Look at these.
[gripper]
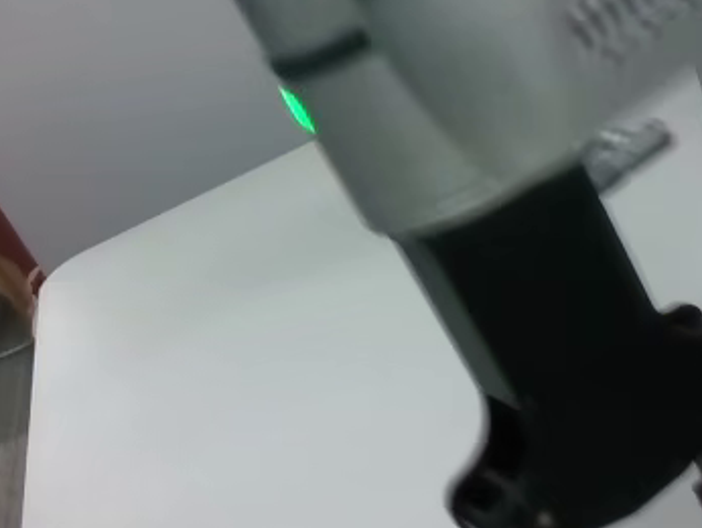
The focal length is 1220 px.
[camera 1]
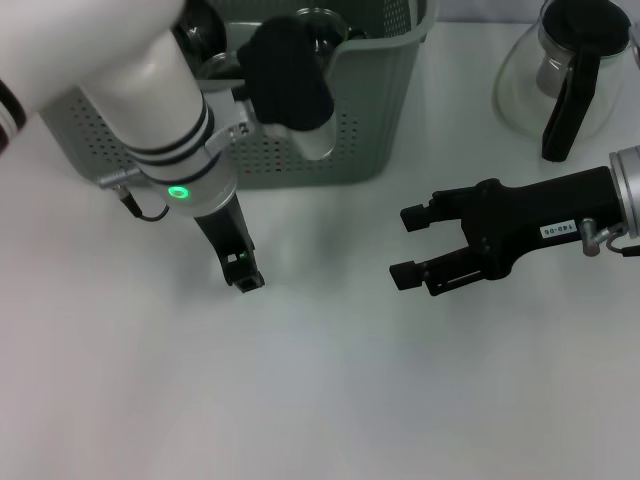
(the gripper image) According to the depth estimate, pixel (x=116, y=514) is 52.2 cm from the camera.
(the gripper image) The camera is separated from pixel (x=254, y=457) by 51.5 cm.
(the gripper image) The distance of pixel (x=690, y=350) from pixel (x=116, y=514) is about 31.4 cm.
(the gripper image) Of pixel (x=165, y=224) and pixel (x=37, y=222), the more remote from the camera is pixel (x=37, y=222).
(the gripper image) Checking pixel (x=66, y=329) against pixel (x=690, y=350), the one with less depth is pixel (x=690, y=350).
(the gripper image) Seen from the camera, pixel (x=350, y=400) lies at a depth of 51.9 cm.
